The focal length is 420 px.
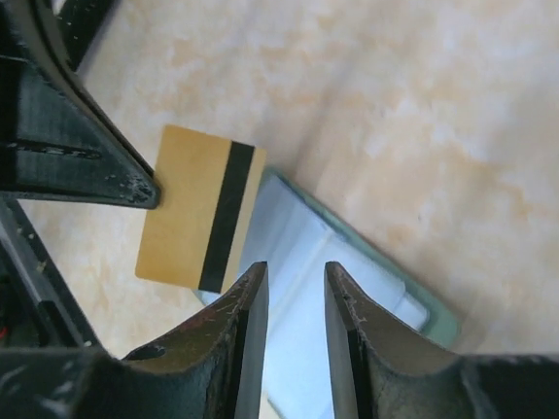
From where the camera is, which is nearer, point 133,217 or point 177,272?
point 177,272

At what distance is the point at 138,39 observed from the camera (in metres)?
0.424

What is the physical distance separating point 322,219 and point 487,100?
4.14 inches

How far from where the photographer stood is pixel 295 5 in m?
0.300

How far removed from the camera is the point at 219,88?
0.332 metres

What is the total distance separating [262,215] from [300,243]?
3.8 cm

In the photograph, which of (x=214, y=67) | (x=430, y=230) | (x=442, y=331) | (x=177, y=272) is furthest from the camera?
(x=214, y=67)

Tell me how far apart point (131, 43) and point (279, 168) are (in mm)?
254

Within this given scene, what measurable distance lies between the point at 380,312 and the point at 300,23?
25.0cm

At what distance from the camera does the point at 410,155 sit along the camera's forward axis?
22.2 cm

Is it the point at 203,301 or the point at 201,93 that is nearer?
the point at 203,301

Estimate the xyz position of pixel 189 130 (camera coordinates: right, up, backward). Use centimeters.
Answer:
(-4.6, 4.0, -21.9)

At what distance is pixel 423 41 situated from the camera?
0.231 m

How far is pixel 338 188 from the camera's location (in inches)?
9.69

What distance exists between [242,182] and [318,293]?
0.234 ft

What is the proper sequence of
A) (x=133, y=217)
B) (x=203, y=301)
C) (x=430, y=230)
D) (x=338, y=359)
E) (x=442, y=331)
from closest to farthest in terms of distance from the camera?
(x=338, y=359) < (x=442, y=331) < (x=430, y=230) < (x=203, y=301) < (x=133, y=217)

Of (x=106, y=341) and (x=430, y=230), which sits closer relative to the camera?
(x=430, y=230)

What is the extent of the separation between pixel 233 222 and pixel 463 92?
138 millimetres

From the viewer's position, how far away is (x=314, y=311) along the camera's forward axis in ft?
0.726

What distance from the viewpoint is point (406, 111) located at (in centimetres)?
22.9

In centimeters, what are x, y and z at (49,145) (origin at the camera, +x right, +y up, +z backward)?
(-10.9, 3.0, -20.6)

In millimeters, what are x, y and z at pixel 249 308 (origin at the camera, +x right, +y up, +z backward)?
(-7, -23, -100)

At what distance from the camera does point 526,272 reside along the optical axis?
177 mm
